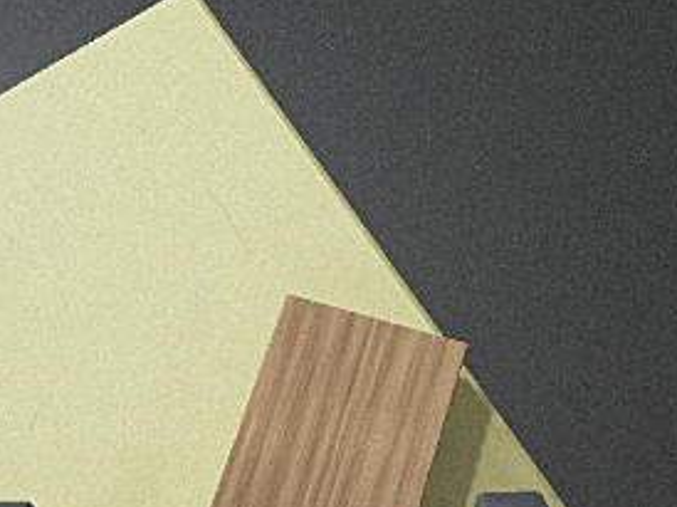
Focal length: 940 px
How far away does point column 562, row 293 sit from the point where this was shot, in cm? Digits only.
109.7

distance camera point column 233, row 16
Answer in cm. Digits only.
127.1

What's nearer the camera in this picture, the block at column 329, row 453 or point column 564, row 478?
block at column 329, row 453

Checking: how far is point column 463, row 401 from my camera right now, in cm? Digits only.
25.7

camera to point column 302, row 302 distance pls
Answer in cm. Digits only.
24.2

